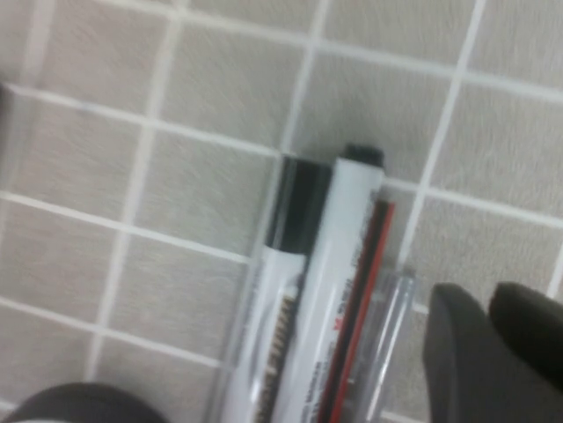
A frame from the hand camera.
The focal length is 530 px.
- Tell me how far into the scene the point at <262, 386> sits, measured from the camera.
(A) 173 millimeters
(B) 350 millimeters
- (A) 173 millimeters
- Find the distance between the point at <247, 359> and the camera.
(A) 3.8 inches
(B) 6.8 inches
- (B) 6.8 inches
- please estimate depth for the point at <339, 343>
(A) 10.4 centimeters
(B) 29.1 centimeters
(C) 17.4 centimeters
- (C) 17.4 centimeters
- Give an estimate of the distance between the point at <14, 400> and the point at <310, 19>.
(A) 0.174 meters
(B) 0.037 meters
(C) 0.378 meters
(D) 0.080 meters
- (A) 0.174 meters
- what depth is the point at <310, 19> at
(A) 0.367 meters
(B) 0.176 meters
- (B) 0.176 meters
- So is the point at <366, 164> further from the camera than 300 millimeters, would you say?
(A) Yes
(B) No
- (B) No
